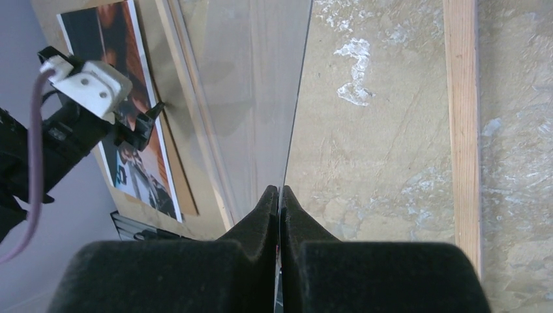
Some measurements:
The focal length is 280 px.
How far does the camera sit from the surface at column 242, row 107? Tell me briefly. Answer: Roughly 34.8 centimetres from the viewpoint.
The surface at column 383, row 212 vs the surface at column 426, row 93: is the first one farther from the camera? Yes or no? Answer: Yes.
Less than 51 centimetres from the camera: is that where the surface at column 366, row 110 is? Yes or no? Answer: Yes.
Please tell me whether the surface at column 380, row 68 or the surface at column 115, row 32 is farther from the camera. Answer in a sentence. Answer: The farther one is the surface at column 115, row 32.
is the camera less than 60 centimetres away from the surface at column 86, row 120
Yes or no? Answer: Yes.
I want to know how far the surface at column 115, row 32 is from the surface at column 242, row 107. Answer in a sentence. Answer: They're about 30.1 centimetres apart.
